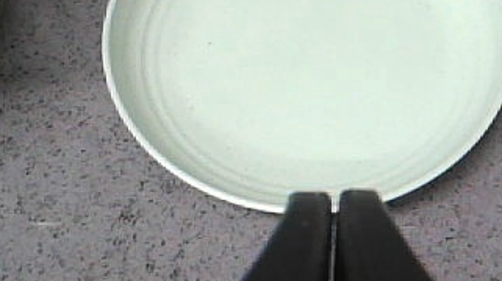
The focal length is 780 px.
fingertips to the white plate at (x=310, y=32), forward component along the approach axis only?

0.267 m

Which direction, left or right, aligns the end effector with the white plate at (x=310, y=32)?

left

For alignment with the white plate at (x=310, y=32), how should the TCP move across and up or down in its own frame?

0.011 m left / 0.058 m down

